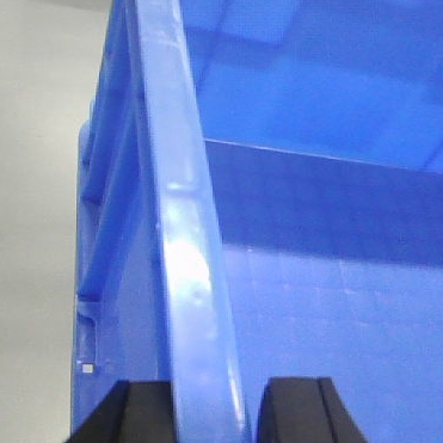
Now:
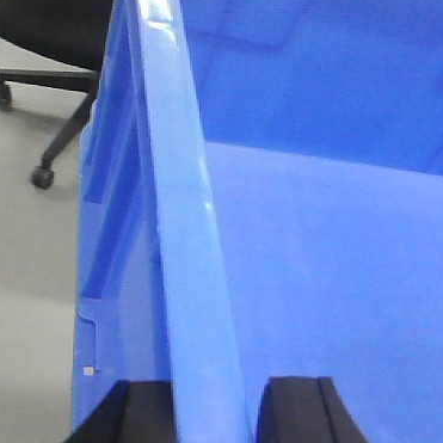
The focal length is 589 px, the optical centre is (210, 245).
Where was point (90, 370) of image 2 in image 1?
[89, 368]
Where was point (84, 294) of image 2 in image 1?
[83, 290]
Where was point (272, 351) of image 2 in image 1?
[274, 351]
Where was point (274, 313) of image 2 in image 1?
[275, 313]
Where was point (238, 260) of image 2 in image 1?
[239, 260]
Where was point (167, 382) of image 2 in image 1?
on the gripper
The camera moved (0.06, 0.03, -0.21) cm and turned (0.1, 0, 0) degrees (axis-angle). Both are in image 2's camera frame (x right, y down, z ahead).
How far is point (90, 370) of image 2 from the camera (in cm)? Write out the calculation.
Same point in image 1: (89, 368)
Lens distortion: small
Without the rotation = (89, 368) rotated by (-0.1, 0, 0) degrees = (89, 369)
Shift in x = 89 - 90 = -1 px, too small to triangulate
Estimated depth ≈ 30.6 cm
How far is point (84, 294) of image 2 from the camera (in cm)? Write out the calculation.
Same point in image 1: (83, 290)
Lens distortion: small
Without the rotation = (83, 290) rotated by (-0.1, 0, 0) degrees = (83, 291)
Shift in y = 291 - 294 = -3 px, too small to triangulate
Estimated depth ≈ 32.8 cm
